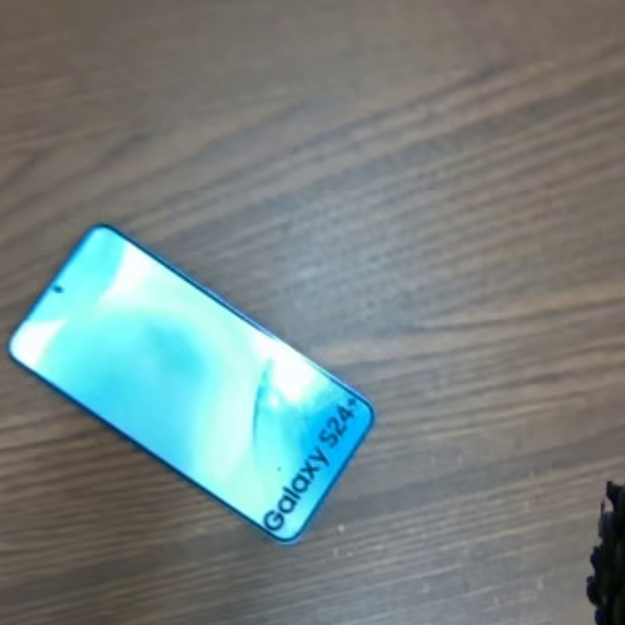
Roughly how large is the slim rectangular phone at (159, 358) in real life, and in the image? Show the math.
Actual size ≈ 15.7 cm
Edges: (50, 284), (336, 479)
Apparent size = √((336 - 50)² + (479 - 284)²) = 346 px
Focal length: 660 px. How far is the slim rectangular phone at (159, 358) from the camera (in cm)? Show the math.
Distance = focal length × actual size / apparent size = 660 × 15.7 / 346 = 29.9 cm
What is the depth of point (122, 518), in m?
0.30
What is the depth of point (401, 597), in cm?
30.3
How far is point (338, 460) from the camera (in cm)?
29.9
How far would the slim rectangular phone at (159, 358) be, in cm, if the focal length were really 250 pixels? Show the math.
Distance = focal length × actual size / apparent size = 250 × 15.7 / 346 = 11.3 cm
